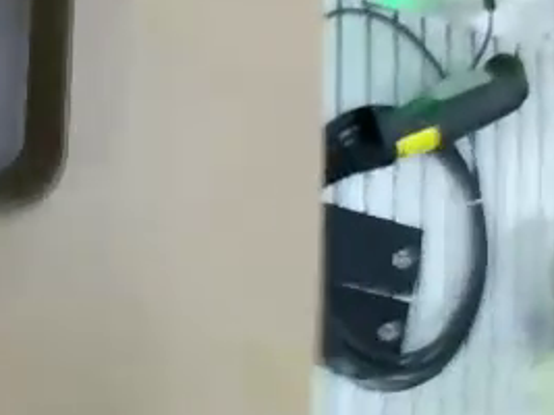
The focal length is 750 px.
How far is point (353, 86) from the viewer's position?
0.64m

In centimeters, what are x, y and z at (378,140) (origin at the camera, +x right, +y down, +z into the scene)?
(8.2, -5.4, 59.9)

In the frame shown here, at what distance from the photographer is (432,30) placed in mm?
683

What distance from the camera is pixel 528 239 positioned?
2.360 feet

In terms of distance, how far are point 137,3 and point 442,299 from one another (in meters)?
0.39

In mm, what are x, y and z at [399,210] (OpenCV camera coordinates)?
(106, 2, 646)

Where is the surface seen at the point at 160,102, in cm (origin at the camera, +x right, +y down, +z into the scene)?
(-6.3, -5.9, 41.3)

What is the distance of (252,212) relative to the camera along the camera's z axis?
1.419 ft

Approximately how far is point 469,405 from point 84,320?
0.42 m

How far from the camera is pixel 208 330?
0.42 metres

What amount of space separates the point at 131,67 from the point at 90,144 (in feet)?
0.16

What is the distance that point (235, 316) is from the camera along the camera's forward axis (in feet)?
1.39

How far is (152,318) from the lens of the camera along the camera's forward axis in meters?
0.40

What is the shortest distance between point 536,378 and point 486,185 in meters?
0.20

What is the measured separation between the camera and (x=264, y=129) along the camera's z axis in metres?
0.44

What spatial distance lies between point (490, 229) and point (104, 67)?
43.0cm

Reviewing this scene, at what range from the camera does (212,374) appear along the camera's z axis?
1.365 ft

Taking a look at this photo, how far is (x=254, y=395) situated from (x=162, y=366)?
0.193ft
